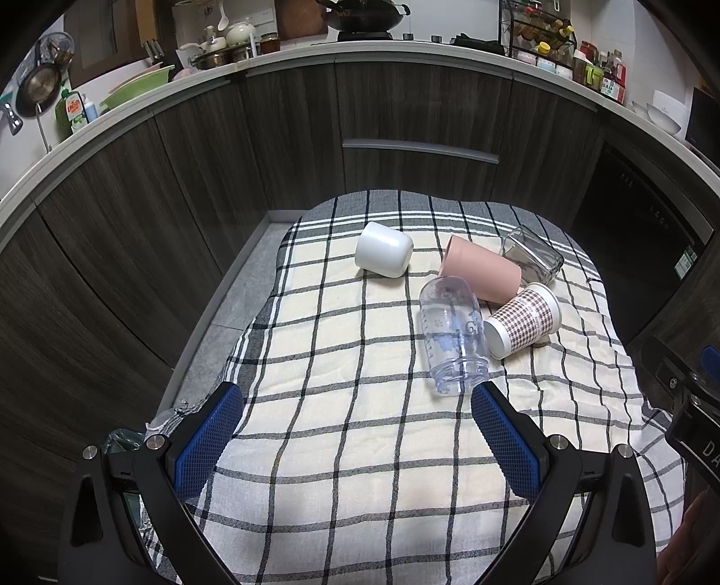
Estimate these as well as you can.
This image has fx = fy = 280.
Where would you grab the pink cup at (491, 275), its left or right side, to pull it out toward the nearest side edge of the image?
right
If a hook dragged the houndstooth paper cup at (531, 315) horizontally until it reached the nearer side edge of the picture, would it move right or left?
right
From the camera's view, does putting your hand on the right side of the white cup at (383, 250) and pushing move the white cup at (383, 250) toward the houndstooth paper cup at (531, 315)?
no
